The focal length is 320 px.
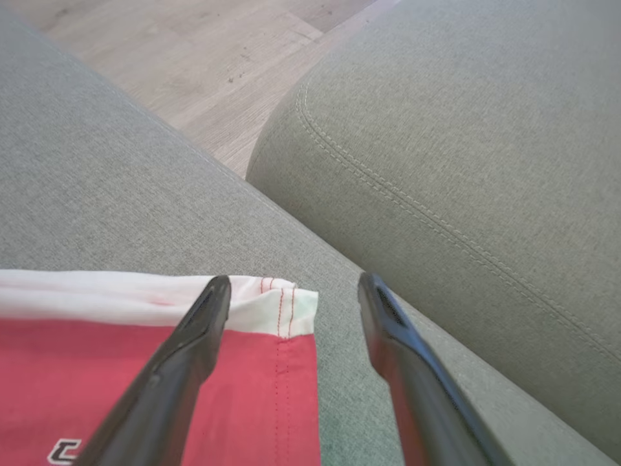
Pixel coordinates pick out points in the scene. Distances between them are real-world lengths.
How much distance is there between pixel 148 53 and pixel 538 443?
96.8 cm

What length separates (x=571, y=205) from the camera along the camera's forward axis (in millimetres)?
258

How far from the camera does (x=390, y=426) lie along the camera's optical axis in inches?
5.60

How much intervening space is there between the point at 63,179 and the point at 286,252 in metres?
0.13

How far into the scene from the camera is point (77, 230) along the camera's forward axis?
0.502ft

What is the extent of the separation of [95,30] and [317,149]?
856mm

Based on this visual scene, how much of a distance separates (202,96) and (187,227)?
668 millimetres

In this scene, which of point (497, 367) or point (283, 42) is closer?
point (497, 367)

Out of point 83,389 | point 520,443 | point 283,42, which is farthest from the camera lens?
point 283,42

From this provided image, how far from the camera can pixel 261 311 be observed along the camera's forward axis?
0.14m

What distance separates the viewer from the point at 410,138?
269 mm

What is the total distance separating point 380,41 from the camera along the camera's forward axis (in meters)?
0.32

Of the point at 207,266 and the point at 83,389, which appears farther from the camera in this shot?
the point at 207,266

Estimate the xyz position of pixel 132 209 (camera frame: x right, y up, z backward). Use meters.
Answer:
(-0.097, 0.013, -0.170)

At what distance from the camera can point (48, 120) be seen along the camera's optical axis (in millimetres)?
188

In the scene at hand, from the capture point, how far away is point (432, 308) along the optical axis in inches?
10.76

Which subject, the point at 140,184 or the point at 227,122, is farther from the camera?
the point at 227,122

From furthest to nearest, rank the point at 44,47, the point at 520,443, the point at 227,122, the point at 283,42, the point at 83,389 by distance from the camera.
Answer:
the point at 283,42 > the point at 227,122 > the point at 44,47 > the point at 520,443 > the point at 83,389

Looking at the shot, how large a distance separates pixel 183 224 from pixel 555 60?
0.39 meters

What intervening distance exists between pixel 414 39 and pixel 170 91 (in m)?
0.60

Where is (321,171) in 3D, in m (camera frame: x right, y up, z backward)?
(0.009, 0.053, -0.281)

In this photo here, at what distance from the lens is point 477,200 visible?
25.5cm

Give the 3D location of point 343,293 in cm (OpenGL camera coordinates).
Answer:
(1.8, -3.4, -17.9)
